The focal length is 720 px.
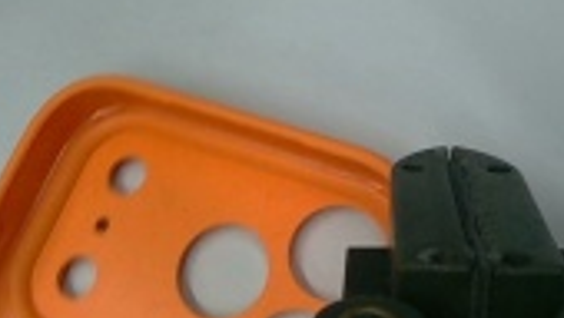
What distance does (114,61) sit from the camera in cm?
15.4

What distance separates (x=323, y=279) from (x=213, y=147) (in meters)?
0.034

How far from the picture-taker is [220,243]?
0.132 meters

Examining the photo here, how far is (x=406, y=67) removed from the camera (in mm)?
134

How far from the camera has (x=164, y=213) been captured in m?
0.137

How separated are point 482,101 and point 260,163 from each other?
42 millimetres

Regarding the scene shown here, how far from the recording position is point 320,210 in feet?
0.422

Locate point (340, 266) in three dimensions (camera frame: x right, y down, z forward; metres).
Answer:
(0.010, 0.019, 0.124)

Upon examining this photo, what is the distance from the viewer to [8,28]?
0.166m

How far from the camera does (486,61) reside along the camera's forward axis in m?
0.130

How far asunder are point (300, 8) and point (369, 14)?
0.015m

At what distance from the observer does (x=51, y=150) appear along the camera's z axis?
14.9 cm

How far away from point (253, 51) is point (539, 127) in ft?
0.189

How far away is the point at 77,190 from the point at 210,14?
0.044 m

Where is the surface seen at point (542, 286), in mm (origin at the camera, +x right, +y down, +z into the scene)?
(26, 13, 70)

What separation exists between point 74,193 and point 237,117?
0.035 meters

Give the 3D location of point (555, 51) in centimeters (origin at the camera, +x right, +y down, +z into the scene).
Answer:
(5.0, -2.0, 12.7)

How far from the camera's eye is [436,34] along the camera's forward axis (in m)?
0.135
